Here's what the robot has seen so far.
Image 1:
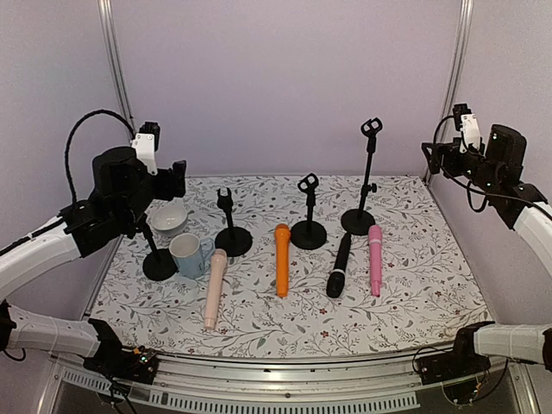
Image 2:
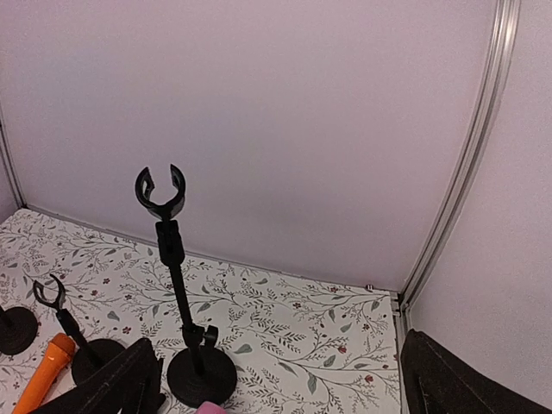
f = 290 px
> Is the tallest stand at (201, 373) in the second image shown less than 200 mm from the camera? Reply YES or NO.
NO.
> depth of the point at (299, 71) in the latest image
Approx. 432 mm.
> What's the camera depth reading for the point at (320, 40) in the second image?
Approx. 400 mm.
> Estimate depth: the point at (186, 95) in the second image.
Approx. 485 mm.
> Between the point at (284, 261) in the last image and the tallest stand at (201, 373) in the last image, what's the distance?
Approx. 304 mm.
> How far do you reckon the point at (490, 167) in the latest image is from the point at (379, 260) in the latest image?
Approx. 297 mm.
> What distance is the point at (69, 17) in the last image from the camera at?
Approx. 430 mm.
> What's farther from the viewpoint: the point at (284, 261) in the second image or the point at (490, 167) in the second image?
The point at (284, 261) in the second image.
